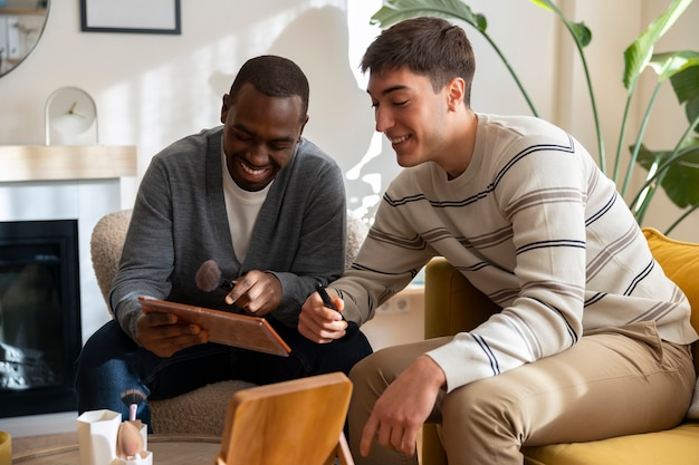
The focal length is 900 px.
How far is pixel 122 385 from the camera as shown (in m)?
1.79

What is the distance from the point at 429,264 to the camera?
204cm

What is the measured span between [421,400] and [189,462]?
384mm

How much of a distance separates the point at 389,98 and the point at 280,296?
476 mm

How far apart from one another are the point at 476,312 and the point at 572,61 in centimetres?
195

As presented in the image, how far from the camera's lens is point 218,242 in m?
2.04

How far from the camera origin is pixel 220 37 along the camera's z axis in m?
3.36

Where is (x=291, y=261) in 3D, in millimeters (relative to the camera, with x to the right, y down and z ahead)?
(-132, 67, 2078)

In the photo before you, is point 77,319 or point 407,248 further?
point 77,319

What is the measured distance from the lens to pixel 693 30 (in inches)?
134

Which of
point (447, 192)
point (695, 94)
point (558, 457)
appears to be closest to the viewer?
point (558, 457)

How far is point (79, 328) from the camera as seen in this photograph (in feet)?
10.5

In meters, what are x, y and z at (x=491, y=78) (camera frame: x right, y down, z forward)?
(0.57, -0.62, 3.65)

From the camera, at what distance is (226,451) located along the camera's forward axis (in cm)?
107

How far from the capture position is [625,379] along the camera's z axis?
162cm

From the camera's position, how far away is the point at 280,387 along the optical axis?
1.08 m

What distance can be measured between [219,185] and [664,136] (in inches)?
86.5

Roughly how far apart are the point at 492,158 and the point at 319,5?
1871 mm

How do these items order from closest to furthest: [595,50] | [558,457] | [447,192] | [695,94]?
1. [558,457]
2. [447,192]
3. [695,94]
4. [595,50]

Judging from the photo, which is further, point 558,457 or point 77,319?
point 77,319

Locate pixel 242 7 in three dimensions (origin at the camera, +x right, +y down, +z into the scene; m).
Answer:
(-0.40, -0.84, 3.37)

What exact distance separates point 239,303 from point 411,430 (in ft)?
1.78

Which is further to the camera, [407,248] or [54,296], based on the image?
[54,296]
